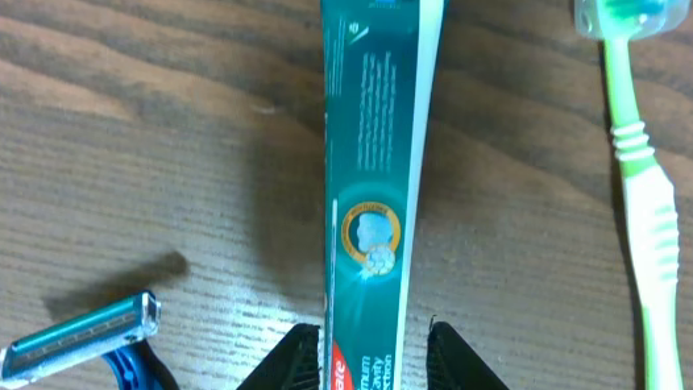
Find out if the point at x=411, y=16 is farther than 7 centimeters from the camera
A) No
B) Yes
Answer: B) Yes
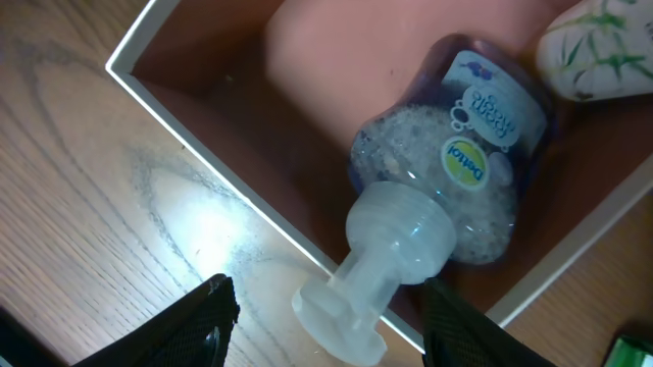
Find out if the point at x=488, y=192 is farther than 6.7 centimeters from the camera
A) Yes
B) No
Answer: A) Yes
